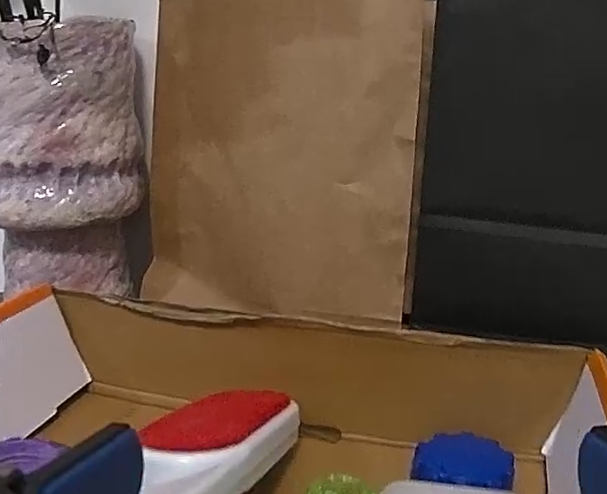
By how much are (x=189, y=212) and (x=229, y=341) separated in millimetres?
133

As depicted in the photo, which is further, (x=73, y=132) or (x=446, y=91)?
(x=73, y=132)

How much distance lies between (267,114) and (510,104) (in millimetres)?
165

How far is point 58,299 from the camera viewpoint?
40.6cm

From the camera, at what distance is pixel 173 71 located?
483 mm

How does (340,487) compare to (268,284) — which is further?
(268,284)

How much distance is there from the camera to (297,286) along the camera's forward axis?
1.433 ft

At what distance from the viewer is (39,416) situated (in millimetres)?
362

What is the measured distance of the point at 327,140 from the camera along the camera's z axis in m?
0.423

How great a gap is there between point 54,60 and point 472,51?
27.5cm

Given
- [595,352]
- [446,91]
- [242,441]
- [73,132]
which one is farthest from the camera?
[73,132]

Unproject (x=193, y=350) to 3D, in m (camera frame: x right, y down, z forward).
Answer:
(-0.065, 0.060, 0.389)

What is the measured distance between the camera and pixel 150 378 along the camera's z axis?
40.2 centimetres

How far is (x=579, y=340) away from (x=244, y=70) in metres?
0.277

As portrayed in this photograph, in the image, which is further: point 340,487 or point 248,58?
point 248,58

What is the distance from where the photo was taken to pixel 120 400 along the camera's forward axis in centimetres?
40.4

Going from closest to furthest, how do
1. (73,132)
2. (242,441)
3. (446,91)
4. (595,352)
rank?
(242,441) → (595,352) → (446,91) → (73,132)

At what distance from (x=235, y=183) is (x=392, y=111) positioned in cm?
11.7

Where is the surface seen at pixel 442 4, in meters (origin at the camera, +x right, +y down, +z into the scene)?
(0.075, -0.135, 0.347)

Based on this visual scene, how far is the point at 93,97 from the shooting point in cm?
44.8

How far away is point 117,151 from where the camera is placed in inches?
18.49

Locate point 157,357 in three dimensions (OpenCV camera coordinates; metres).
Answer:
(-0.089, 0.066, 0.397)

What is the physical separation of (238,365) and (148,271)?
0.159 m
